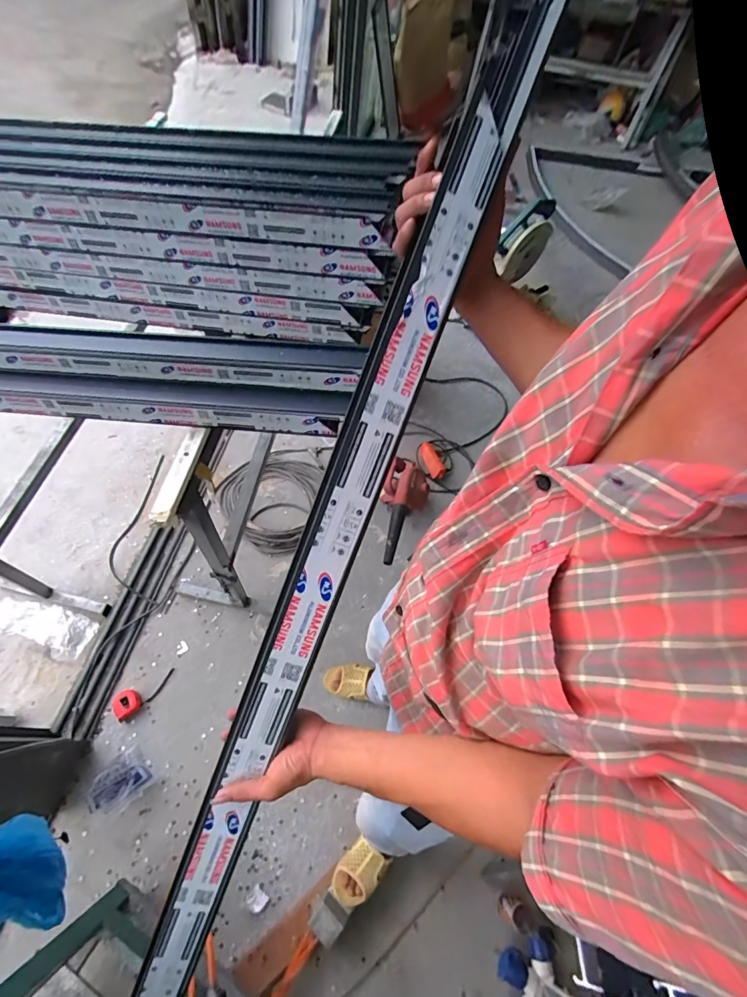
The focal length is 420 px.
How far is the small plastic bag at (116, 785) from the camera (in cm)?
120.0
